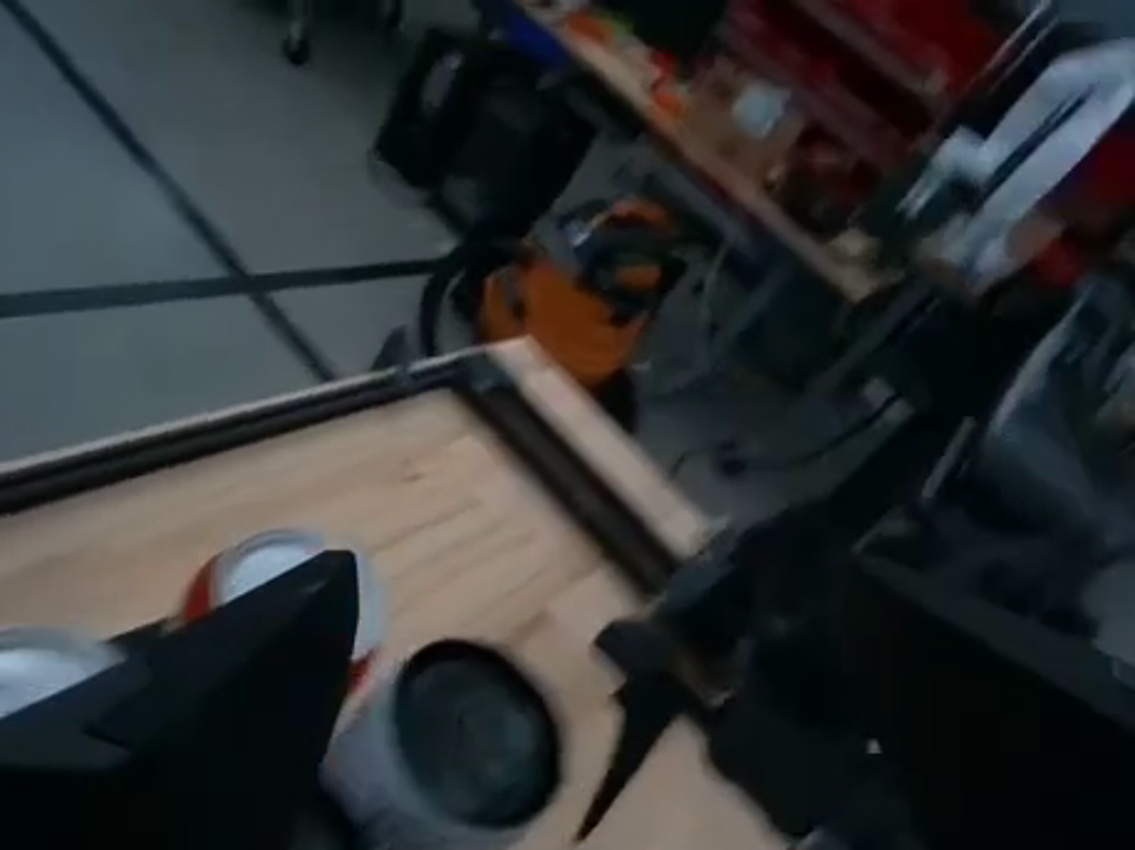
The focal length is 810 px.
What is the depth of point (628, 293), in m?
2.341
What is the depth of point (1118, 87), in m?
2.115
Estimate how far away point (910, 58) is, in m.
3.182
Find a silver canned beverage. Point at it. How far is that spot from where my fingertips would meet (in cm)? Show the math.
Where the fingertips would meet: pixel (604, 593), depth: about 11.0 cm
Silver canned beverage: pixel (439, 769), depth: about 20.2 cm
Forward = object depth - fingertip depth = 20.2 - 11.0 = 9.2 cm
Right of the fingertips: about -3.3 cm
Down from the fingertips: about 6.1 cm
Distance = sqrt(forward^2 + right^2 + down^2) = sqrt(9.2^2 + (-3.3)^2 + 6.1^2) = 11.5 cm
